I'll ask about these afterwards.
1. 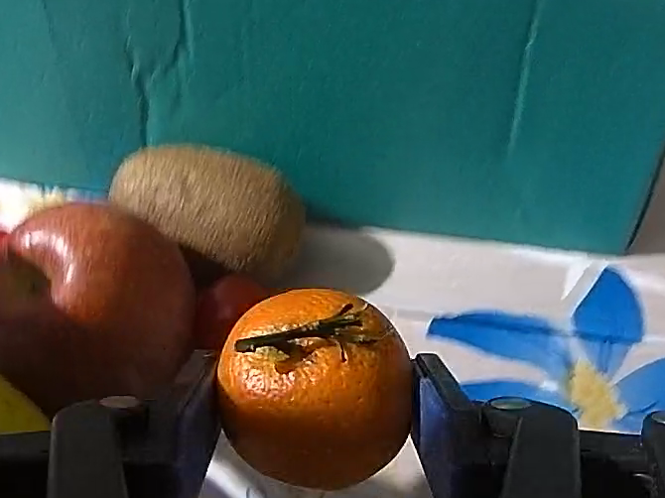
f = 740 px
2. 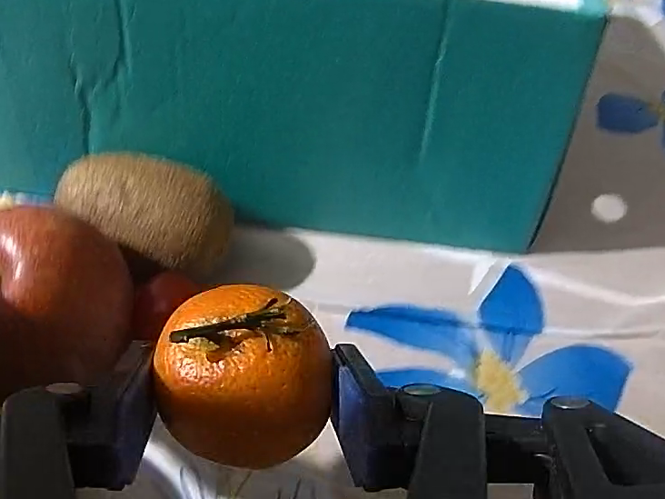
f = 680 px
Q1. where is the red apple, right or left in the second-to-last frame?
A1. left

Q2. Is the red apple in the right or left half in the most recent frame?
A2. left

